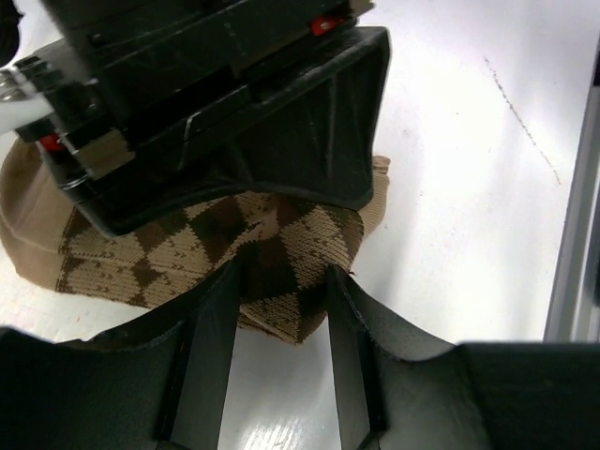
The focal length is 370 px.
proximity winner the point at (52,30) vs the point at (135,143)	The point at (135,143).
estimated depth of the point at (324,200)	149 mm.
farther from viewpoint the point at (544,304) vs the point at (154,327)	The point at (544,304).
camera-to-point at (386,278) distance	197 mm.
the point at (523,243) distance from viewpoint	222 mm.
